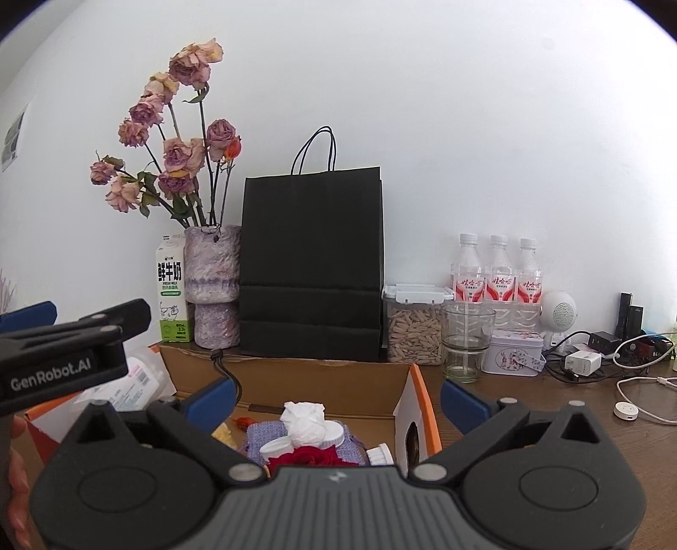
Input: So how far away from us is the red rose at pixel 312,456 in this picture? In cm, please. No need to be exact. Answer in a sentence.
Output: Its depth is about 18 cm.
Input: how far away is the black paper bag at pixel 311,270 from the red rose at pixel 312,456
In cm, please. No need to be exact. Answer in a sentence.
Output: I'd say 37 cm.
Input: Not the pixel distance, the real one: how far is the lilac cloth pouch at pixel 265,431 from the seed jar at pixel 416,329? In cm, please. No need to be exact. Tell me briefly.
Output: Around 32 cm, point to point.
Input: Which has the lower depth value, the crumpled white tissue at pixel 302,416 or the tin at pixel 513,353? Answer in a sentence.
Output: It's the crumpled white tissue.
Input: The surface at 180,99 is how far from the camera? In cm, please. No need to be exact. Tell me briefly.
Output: Around 62 cm.
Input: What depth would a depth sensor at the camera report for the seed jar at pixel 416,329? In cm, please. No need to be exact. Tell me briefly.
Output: Roughly 50 cm from the viewpoint.
